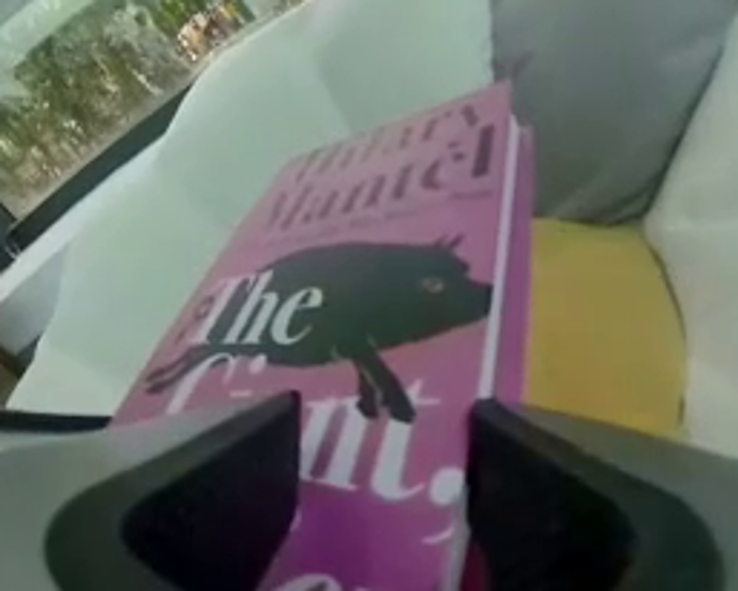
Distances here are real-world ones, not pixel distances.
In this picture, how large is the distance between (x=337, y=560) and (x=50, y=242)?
858 mm

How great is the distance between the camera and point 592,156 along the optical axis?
33.2 centimetres

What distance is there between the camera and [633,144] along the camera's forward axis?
0.31 meters

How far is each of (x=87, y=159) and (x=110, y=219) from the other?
0.52m

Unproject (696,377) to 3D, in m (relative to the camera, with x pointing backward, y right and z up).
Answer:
(-0.218, 0.186, -0.056)

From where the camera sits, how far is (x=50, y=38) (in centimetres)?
70.7

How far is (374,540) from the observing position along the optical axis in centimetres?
9.6

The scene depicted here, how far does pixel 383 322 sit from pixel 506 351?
3.5 centimetres

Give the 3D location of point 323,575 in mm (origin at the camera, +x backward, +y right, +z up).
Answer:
(-96, -11, -65)

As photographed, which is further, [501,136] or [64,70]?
[64,70]

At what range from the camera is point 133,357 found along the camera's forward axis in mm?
428

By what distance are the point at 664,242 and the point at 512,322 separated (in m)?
0.25

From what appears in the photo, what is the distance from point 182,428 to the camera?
85mm

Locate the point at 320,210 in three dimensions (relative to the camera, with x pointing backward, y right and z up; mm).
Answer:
(-160, -19, 31)

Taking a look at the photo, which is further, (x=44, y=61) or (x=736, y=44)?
(x=44, y=61)

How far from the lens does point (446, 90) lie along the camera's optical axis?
39.9cm

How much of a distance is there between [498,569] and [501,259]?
77mm

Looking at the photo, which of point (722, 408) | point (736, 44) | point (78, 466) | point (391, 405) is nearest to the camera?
point (78, 466)

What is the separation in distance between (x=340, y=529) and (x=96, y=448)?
58 mm

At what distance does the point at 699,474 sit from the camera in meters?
0.06

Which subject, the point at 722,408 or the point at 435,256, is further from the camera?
the point at 722,408

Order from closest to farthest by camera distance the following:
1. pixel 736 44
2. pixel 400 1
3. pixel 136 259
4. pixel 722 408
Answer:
pixel 722 408, pixel 736 44, pixel 400 1, pixel 136 259

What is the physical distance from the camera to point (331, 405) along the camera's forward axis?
119 mm
